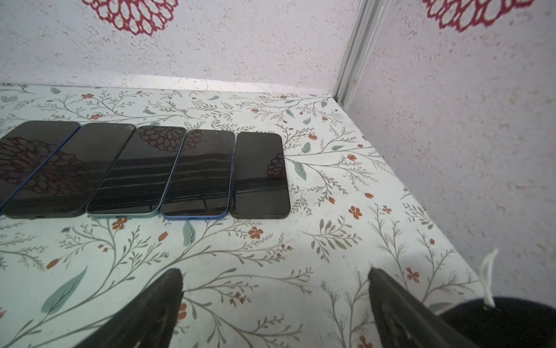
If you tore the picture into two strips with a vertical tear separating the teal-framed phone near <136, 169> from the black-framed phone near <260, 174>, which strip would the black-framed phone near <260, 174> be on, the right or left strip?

right

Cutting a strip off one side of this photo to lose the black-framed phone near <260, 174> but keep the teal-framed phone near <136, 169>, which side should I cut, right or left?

right

